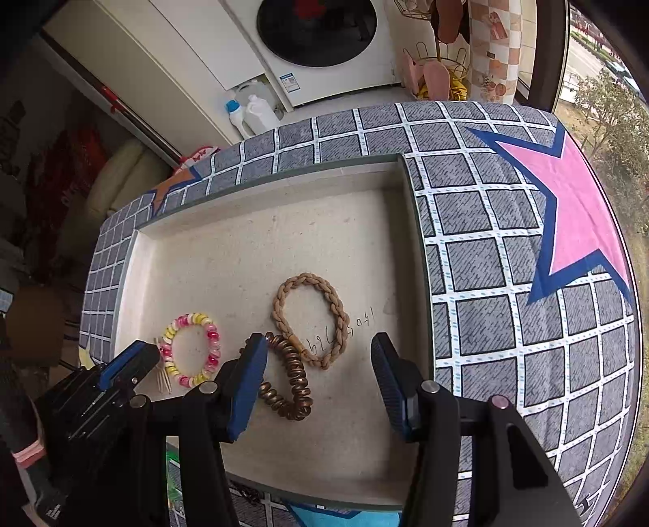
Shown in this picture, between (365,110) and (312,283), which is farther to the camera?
(365,110)

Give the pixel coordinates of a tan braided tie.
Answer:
[312, 320]

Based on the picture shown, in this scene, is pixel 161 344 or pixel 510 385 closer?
pixel 510 385

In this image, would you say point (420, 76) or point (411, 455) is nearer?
point (411, 455)

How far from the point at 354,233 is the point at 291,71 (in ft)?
3.845

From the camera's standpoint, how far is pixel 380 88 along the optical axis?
3.182ft

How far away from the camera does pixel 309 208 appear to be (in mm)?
188

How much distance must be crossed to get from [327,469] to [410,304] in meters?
0.119

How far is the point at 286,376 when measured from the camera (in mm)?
151

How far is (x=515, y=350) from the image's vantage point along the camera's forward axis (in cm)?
11.0

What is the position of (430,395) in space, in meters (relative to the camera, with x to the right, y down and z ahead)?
(0.037, 0.039, 0.070)

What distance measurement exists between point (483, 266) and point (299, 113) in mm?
1313

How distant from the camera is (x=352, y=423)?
13.1 cm

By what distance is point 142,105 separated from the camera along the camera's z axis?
2.015ft

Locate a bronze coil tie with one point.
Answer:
(289, 375)

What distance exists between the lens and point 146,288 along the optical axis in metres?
0.238

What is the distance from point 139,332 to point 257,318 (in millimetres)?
167

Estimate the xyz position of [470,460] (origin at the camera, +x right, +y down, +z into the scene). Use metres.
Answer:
(0.093, 0.112, 0.099)

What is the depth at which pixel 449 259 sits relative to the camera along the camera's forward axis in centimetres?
14.4
